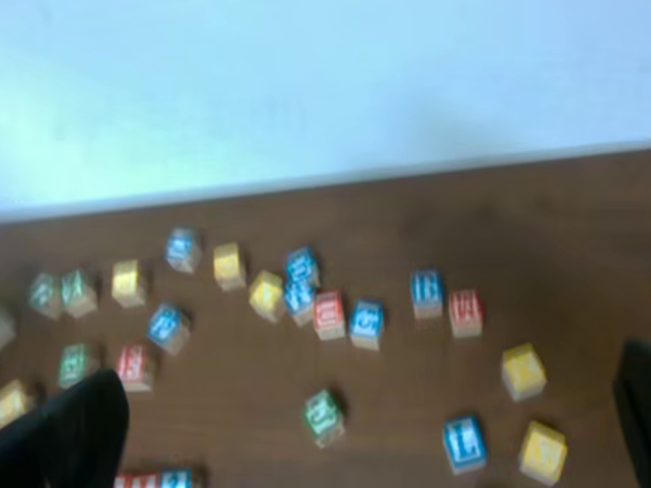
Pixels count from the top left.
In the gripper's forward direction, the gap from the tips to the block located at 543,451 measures 0.225 metres.
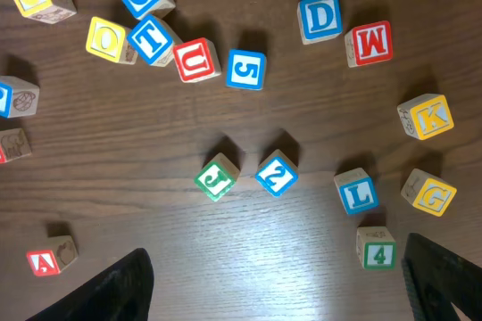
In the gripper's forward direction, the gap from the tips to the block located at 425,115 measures 0.166 metres.
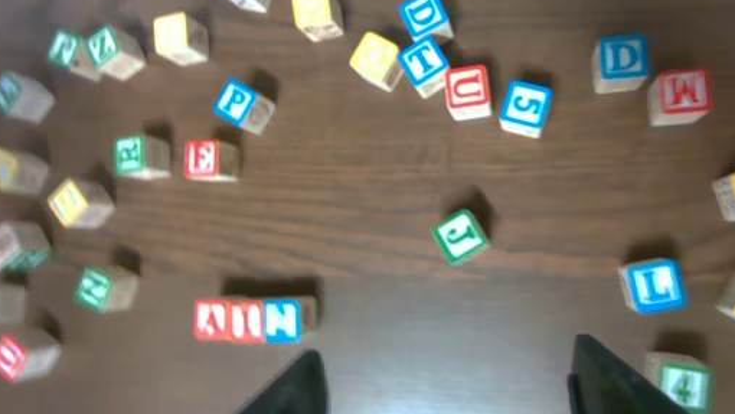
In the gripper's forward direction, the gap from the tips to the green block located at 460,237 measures 0.224 metres.
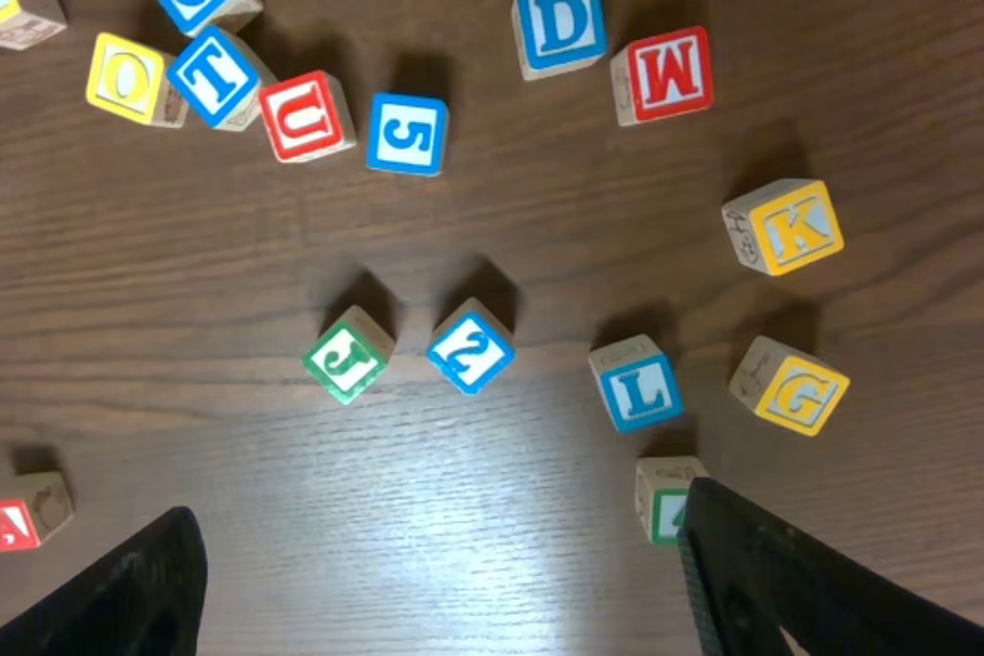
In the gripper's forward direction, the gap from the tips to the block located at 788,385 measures 0.150 metres.
